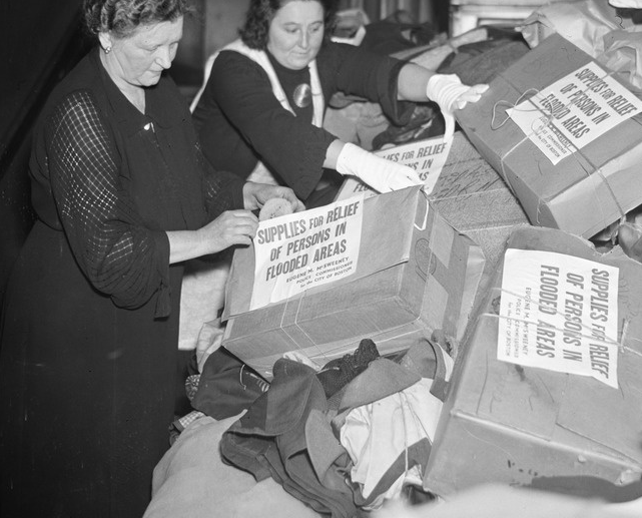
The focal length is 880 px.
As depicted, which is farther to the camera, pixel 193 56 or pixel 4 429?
pixel 193 56

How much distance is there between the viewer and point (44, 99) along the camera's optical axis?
104 inches

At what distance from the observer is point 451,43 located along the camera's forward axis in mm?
2649

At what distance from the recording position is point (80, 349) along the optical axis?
1999 mm

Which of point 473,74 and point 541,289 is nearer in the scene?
point 541,289

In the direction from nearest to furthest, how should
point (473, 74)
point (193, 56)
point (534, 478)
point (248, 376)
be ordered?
point (534, 478) < point (248, 376) < point (473, 74) < point (193, 56)

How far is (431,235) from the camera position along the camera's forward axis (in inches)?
68.2

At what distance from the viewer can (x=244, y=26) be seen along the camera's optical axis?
2406mm

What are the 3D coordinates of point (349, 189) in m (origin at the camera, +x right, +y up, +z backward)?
(0.07, 0.17, -2.15)

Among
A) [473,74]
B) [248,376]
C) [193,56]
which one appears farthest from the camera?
[193,56]

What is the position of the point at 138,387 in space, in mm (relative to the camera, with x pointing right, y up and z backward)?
(-421, -296, -2058)

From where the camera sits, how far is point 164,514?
1.73m

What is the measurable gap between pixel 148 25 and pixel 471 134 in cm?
78

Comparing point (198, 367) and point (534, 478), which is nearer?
point (534, 478)

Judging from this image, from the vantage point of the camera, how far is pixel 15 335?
6.58 ft

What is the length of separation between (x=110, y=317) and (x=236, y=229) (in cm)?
38

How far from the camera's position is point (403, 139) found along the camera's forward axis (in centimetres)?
243

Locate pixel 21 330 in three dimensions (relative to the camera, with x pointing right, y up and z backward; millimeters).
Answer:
(-671, -159, -1997)

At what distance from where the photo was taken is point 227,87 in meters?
2.35

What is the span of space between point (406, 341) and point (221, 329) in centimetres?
56

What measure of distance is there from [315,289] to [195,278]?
752 millimetres

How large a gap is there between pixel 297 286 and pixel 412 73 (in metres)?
0.90

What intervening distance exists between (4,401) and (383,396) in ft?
3.04
